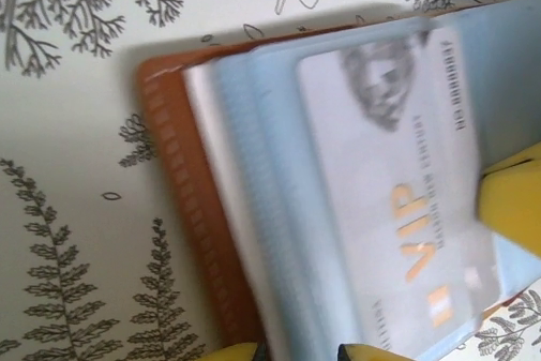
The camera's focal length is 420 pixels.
Question: How big is the white VIP card located at (388, 106) along its longest side?
Answer: Approximately 0.085 m.

